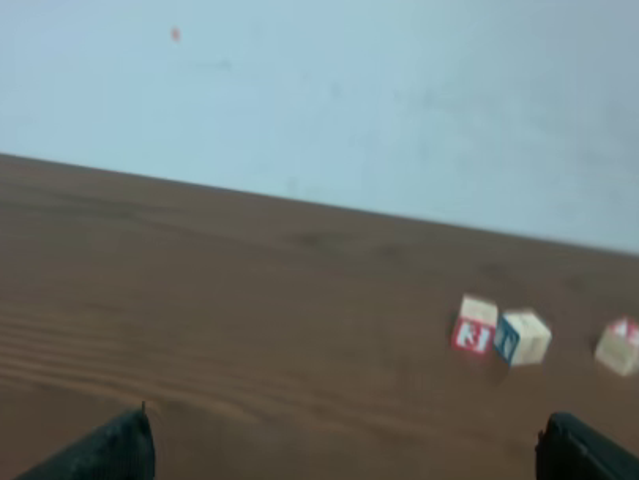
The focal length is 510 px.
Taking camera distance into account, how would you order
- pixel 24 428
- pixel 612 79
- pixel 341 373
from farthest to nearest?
1. pixel 612 79
2. pixel 341 373
3. pixel 24 428

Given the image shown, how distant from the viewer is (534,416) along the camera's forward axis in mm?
348

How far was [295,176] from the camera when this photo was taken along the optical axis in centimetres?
60.5

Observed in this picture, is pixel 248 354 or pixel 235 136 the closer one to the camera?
pixel 248 354

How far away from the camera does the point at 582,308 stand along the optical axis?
0.487m

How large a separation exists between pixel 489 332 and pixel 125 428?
34.9cm

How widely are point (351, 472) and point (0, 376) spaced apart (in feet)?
0.741

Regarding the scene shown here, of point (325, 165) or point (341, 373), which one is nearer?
point (341, 373)

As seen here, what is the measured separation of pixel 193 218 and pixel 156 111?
0.132 metres

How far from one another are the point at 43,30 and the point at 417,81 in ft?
1.296

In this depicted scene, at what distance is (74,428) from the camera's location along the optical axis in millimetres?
297

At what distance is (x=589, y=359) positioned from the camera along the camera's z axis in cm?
41.7

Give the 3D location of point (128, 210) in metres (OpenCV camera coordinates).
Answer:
(-0.199, -0.030, 0.548)

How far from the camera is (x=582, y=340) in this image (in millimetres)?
440

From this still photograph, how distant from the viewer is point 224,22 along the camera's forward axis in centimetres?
53.6

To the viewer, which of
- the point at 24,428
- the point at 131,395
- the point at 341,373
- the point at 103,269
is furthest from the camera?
the point at 103,269

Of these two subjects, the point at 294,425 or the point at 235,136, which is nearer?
the point at 294,425

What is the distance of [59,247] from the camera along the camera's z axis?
1.536ft

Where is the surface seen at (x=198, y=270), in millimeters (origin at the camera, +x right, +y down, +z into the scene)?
(-107, 28, 462)

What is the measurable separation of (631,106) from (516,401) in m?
0.377

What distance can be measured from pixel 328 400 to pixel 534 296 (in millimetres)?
265

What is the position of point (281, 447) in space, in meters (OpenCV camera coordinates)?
(-0.022, 0.124, 0.302)

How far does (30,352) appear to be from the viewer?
348 millimetres
